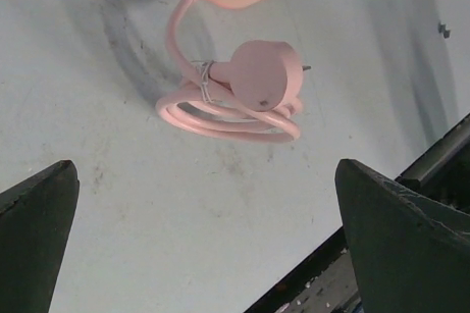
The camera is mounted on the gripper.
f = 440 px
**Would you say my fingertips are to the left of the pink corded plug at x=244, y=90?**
yep

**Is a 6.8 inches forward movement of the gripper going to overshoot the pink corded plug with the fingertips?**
yep

